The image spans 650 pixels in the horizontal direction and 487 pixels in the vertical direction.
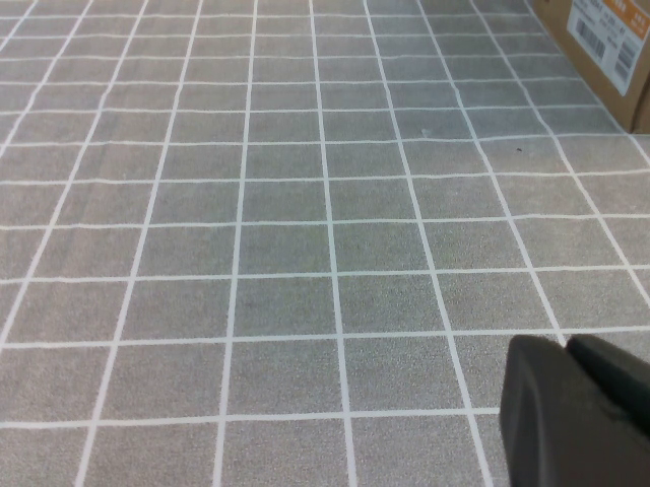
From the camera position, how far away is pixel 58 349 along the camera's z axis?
10.71 inches

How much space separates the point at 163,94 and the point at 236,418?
0.275m

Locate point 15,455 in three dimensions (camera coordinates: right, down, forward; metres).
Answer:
(-0.116, 0.075, 0.235)

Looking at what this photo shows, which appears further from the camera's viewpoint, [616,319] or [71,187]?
[71,187]

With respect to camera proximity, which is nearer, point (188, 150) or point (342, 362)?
point (342, 362)

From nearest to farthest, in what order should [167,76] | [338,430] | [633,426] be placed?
[633,426] → [338,430] → [167,76]

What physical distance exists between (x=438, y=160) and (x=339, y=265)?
112mm

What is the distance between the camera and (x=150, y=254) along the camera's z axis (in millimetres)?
318

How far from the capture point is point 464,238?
32.7 cm

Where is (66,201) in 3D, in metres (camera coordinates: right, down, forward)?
(-0.144, -0.032, 0.349)

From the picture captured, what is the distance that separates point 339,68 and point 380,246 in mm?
204

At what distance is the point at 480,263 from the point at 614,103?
7.57 inches

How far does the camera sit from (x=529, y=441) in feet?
0.242

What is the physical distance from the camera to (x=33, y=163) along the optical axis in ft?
1.236

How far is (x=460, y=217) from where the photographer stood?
0.340m

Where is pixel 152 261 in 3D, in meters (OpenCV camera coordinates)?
(-0.086, 0.002, 0.314)

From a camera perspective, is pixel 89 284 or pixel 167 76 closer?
pixel 89 284

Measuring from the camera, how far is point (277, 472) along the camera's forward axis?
9.07 inches

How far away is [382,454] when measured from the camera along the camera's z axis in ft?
0.773

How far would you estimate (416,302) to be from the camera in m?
0.293

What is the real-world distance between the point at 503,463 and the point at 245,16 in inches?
17.50

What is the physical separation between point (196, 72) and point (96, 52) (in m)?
0.089

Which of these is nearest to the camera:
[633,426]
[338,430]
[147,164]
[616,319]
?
[633,426]
